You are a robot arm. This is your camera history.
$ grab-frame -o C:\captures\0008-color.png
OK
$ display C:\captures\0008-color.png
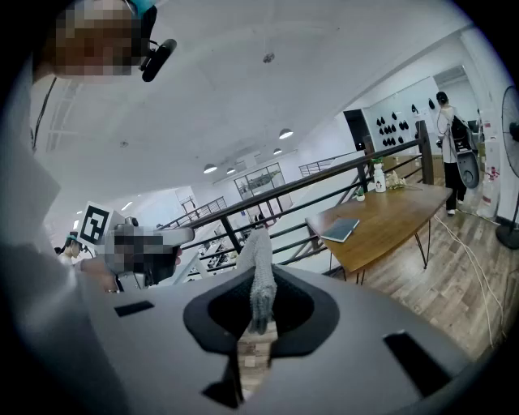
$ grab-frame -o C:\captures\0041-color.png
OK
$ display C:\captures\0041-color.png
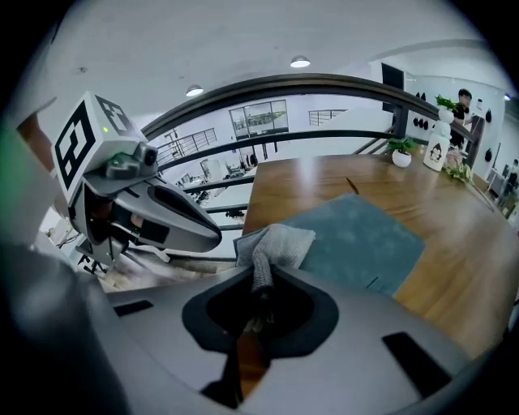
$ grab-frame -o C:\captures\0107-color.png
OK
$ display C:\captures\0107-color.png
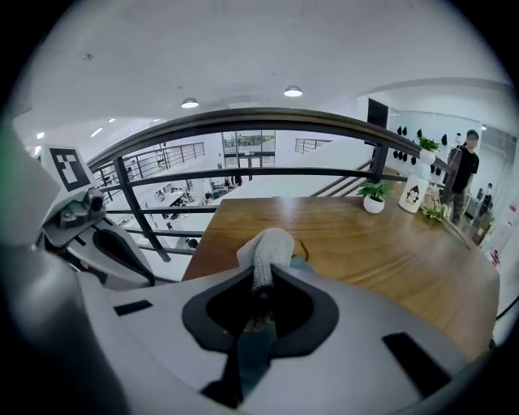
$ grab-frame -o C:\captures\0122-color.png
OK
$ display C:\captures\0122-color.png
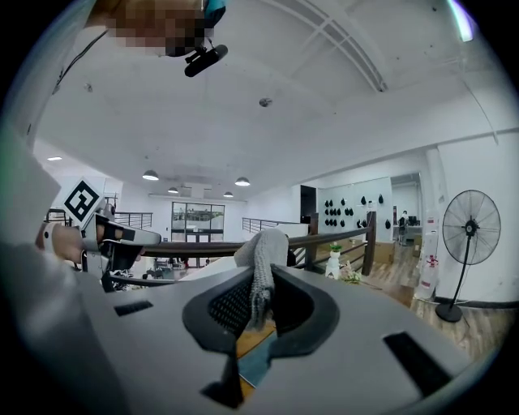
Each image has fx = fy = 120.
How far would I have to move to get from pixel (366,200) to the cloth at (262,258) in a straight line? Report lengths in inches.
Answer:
182.2
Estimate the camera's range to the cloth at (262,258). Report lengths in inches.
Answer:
4.1
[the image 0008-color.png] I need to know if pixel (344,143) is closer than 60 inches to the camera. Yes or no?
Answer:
no
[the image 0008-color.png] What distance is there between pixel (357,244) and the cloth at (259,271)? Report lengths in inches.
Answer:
22.7
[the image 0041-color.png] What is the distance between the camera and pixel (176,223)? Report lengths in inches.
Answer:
3.6
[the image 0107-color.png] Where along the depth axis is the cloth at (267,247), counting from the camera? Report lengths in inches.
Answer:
4.5
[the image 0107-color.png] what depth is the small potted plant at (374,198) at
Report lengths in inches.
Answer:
10.7
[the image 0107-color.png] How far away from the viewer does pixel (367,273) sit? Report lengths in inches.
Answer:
5.8
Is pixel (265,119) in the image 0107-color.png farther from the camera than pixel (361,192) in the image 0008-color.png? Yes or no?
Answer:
no
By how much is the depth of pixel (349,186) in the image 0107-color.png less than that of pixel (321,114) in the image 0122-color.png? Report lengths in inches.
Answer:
14.7
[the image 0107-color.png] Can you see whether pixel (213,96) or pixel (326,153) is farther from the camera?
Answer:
pixel (213,96)
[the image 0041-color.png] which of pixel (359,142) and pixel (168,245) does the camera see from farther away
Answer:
pixel (359,142)
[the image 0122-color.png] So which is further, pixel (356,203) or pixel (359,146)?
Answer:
pixel (356,203)
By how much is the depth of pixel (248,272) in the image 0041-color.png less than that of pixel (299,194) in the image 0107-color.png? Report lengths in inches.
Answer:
84.3
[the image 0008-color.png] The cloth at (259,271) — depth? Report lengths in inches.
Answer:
3.6
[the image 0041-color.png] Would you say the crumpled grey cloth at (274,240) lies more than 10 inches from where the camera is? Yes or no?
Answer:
no
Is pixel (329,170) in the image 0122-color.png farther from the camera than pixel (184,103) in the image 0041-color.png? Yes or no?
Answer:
yes
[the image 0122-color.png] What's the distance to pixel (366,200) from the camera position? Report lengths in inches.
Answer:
128.7
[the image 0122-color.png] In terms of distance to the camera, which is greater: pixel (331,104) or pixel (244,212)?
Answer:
pixel (244,212)
